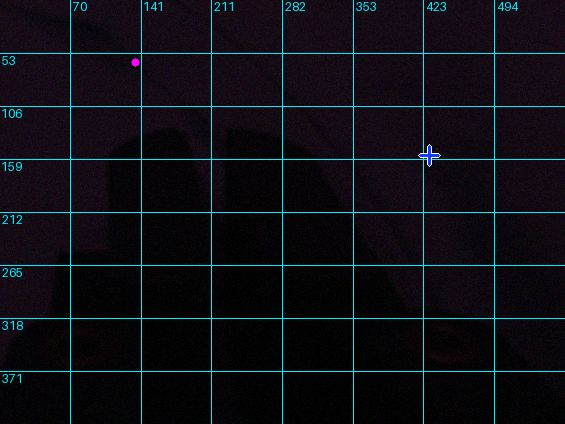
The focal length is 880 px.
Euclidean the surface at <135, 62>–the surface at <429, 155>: 3.9 cm
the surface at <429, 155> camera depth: 11.4 cm
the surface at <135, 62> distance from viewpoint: 11.3 cm
